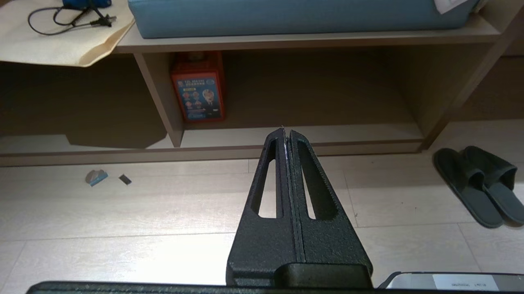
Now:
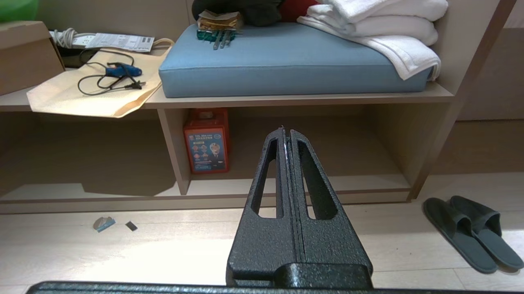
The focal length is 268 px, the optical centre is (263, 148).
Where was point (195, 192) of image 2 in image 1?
[189, 144]
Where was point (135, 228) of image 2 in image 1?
[129, 181]
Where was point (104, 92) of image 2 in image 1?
[65, 31]
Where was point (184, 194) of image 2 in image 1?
[178, 146]
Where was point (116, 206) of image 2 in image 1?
[106, 158]
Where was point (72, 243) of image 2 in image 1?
[66, 198]
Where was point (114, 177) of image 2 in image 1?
[101, 126]
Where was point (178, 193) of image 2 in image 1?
[171, 146]
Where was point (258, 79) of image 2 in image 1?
[256, 13]
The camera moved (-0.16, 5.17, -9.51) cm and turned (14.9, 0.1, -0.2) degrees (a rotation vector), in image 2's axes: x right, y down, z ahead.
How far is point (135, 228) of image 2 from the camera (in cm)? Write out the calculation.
In image 1: (129, 181)
Lens distortion: small
Without the rotation = (129, 181) rotated by (-14.9, -0.1, 0.2) degrees = (119, 255)
Disparity in y = 255 - 228 = 27 px
Pixels from centre = 255 - 148 = 107 px
Depth = (focal length * move down - pixels from centre * move ahead) / disparity = (268 * 5.17 - 107 * (-9.51)) / 27 = (1385.56 - (-1017.57)) / 27 = 2403.13 / 27 = 89.0 cm
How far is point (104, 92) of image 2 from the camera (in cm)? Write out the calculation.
In image 1: (65, 31)
Lens distortion: small
Without the rotation = (65, 31) rotated by (-14.9, -0.1, 0.2) degrees = (79, 106)
Disparity in x = 79 - 104 = -25 px
Pixels from centre = 79 - 263 = -184 px
Depth = (focal length * move right - pixels from centre * move ahead) / disparity = (268 * (-0.16) - (-184) * (-9.51)) / (-25) = (-42.88 - 1749.84) / (-25) = -1792.72 / (-25) = 71.7 cm
